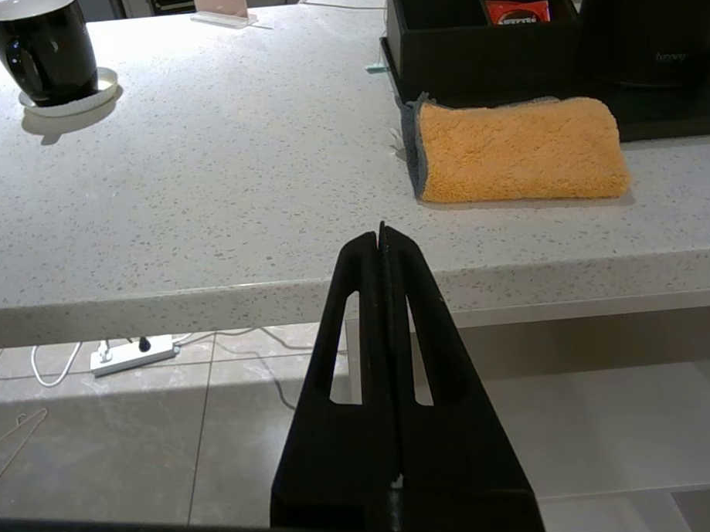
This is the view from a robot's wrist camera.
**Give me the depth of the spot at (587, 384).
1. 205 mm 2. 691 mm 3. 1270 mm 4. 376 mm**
2. 691 mm

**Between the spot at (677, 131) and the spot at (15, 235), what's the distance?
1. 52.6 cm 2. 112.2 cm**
1. 52.6 cm

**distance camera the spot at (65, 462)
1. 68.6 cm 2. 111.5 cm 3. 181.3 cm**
2. 111.5 cm

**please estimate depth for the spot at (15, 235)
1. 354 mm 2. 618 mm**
1. 354 mm

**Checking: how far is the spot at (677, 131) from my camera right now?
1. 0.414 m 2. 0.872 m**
1. 0.414 m

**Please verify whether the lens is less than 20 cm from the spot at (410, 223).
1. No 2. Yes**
1. No

